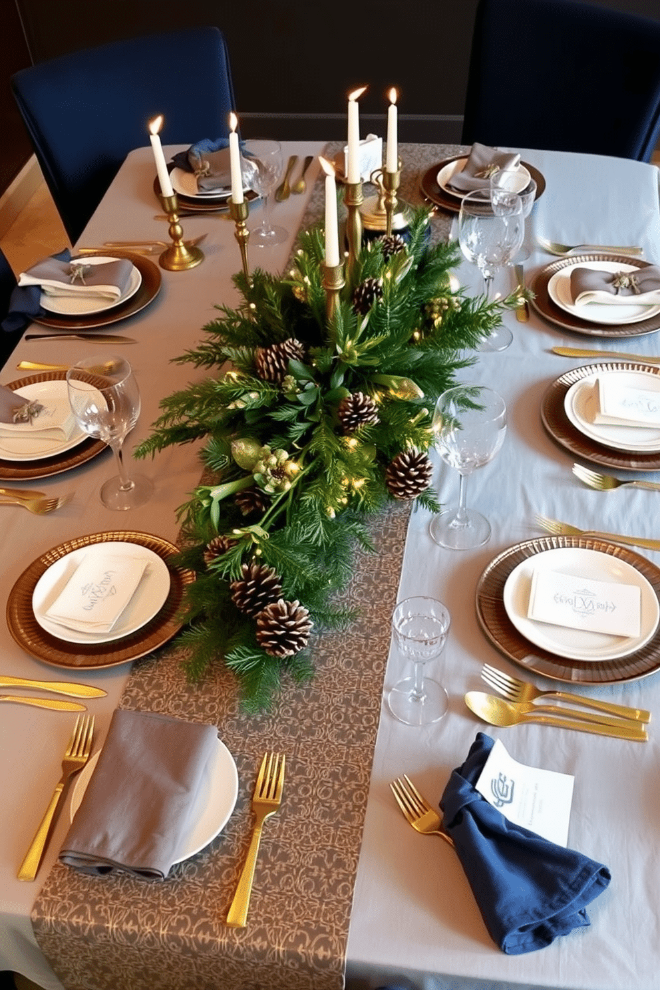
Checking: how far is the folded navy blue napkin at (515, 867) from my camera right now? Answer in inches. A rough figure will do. roughly 59 in
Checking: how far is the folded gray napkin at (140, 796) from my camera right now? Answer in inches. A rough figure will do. roughly 61 in
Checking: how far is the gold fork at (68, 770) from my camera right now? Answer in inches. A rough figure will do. roughly 64 in
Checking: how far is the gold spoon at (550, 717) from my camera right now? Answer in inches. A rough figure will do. roughly 65 in
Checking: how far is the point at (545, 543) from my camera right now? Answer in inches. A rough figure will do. roughly 72 in
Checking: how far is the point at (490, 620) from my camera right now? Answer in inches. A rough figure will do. roughly 69 in
